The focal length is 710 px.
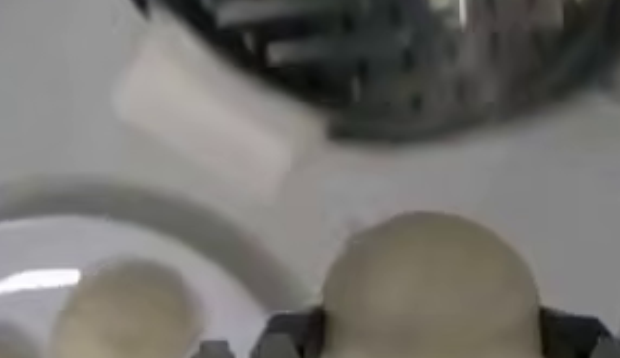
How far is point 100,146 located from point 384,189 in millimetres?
196

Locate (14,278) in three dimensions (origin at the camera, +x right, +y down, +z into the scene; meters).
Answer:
(-0.186, 0.063, 0.478)

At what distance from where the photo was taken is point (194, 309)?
1.630ft

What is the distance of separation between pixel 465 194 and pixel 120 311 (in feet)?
0.833

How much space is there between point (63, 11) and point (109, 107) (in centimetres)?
6.9

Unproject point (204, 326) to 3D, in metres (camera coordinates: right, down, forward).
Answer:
(-0.069, 0.100, 0.498)

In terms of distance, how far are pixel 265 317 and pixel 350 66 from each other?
20.4 cm

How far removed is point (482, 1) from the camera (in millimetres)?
374

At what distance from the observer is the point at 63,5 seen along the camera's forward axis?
1.597 feet

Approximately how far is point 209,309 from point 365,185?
5.41 inches

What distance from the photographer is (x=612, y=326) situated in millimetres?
540

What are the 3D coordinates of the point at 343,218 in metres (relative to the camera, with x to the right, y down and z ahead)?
(0.026, 0.028, 0.512)

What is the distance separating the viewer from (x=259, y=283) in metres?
0.505

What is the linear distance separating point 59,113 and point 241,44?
0.543 feet

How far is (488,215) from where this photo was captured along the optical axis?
20.69 inches

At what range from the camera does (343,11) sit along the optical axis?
1.242 feet

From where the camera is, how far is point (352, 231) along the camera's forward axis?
513 mm

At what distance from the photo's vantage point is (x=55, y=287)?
1.583ft
